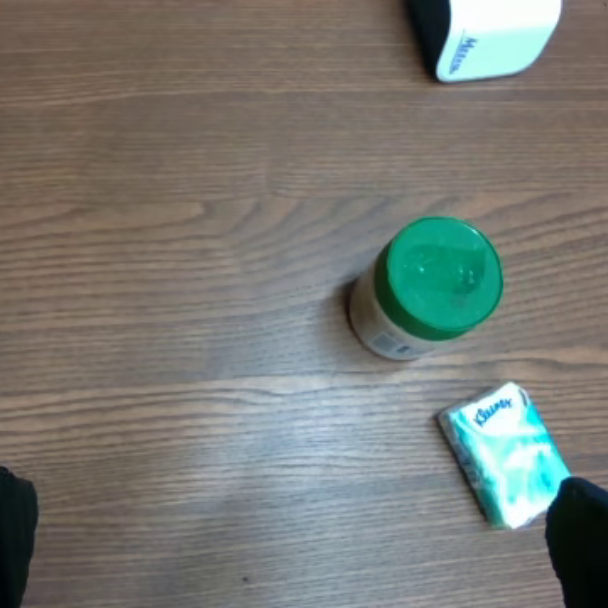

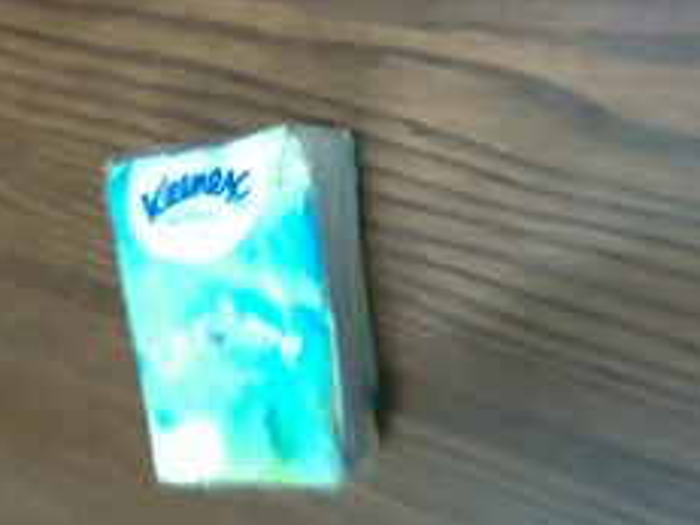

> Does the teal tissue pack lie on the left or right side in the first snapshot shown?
Right.
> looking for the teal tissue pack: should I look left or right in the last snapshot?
Left.
